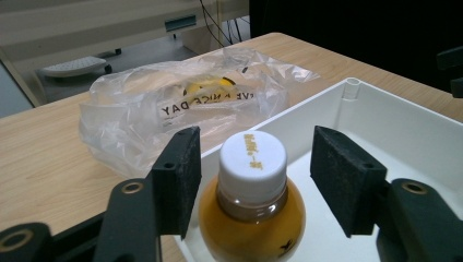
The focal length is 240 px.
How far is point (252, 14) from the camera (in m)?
1.51
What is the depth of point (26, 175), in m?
0.31
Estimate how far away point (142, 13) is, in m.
1.34
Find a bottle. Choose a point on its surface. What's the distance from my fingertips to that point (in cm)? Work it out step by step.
Where the fingertips would meet: pixel (252, 146), depth ≈ 11.4 cm
Bottle: pixel (250, 201), depth ≈ 8.3 cm
Ahead = object depth - fingertip depth = 8.3 - 11.4 = -3.1 cm
Right of the fingertips ≈ -0.3 cm
Down from the fingertips ≈ 1.7 cm
Total distance = √(ahead² + right² + down²) = √((-3.1)² + (-0.3)² + 1.7²) = 3.5 cm
